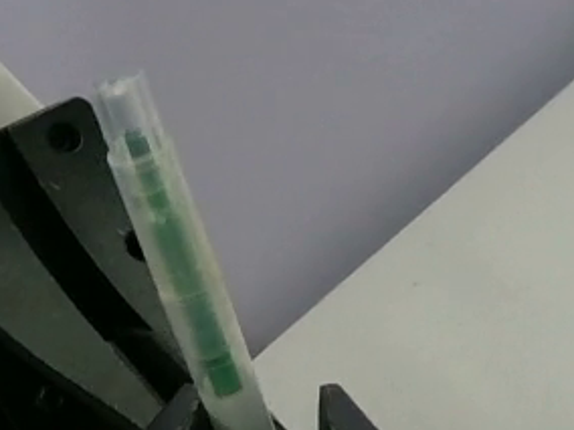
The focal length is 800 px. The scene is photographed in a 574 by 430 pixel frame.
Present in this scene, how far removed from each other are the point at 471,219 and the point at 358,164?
0.423 feet

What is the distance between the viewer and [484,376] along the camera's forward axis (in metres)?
0.57

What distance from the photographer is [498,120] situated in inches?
32.71

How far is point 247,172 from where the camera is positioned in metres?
0.76

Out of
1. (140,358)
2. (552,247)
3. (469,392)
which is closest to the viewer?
(140,358)

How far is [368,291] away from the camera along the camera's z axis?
0.74 meters

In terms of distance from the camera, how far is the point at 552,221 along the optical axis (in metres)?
0.66

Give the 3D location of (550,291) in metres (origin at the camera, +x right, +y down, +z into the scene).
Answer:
(0.198, 0.058, 0.598)

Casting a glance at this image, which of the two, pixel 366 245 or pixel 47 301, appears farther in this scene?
pixel 366 245

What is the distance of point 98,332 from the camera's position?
16.3 cm

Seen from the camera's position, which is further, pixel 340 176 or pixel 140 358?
pixel 340 176

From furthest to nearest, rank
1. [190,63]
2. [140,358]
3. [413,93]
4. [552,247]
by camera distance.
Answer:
[413,93] → [190,63] → [552,247] → [140,358]

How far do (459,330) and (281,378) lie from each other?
0.580 feet

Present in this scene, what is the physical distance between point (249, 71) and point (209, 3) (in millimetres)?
69

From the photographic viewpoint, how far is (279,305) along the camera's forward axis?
80.9 cm

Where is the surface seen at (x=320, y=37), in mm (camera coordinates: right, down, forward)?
(30, -160, 741)

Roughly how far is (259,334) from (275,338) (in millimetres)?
19

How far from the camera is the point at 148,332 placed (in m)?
0.17

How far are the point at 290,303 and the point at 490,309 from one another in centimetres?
24.7

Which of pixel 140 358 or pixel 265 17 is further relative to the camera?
pixel 265 17

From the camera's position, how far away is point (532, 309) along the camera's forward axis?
0.59 m

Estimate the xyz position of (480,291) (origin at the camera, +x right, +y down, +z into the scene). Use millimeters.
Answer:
(156, 63, 645)

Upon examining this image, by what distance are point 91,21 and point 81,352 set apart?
556 millimetres
